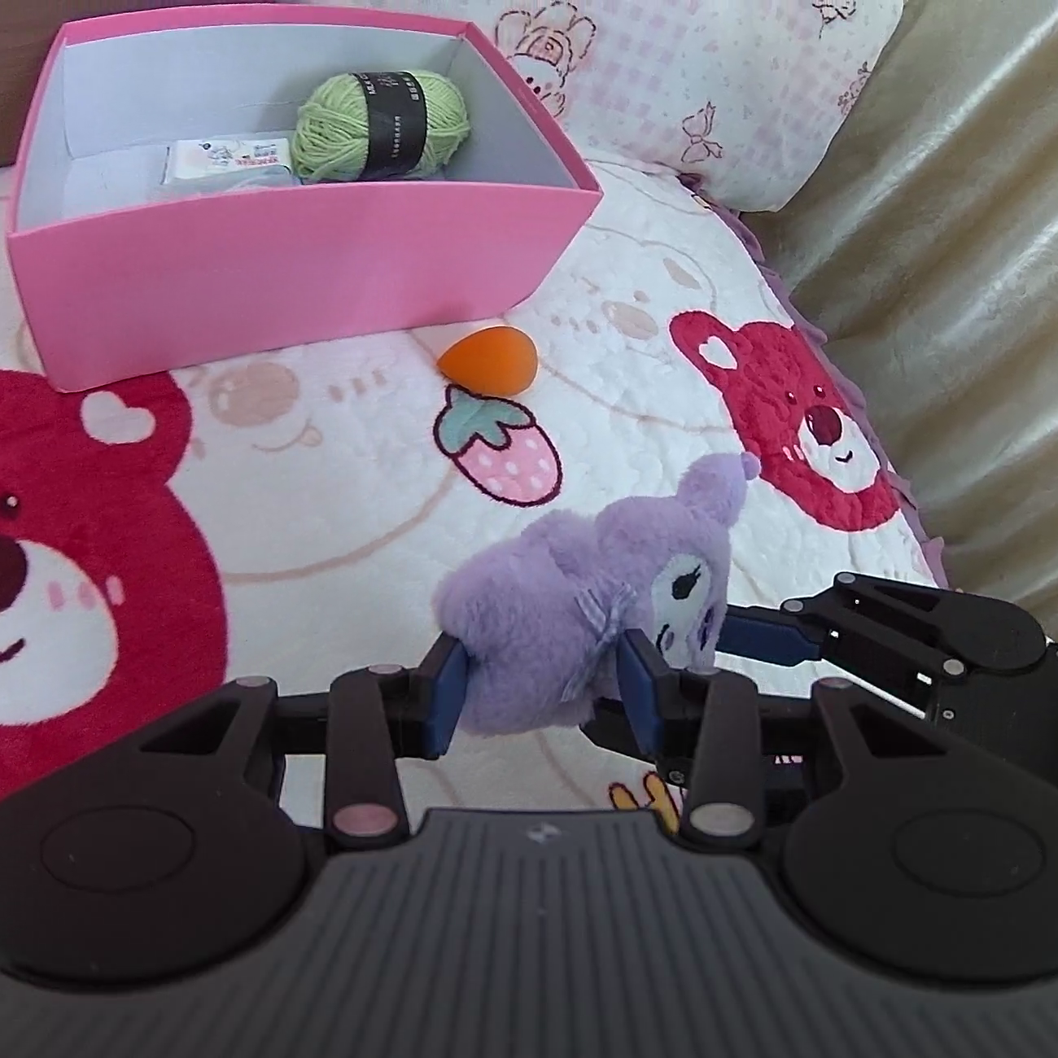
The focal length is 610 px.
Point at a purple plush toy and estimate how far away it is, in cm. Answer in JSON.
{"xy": [540, 608], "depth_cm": 14.6}
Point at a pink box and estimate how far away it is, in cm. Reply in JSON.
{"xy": [133, 281], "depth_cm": 19.3}
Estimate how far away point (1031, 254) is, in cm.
51.4
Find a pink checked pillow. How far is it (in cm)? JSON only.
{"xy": [739, 93], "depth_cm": 48.6}
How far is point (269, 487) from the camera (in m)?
0.262
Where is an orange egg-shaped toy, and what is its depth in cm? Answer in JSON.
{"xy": [495, 361], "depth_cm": 31.7}
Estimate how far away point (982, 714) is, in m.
0.136
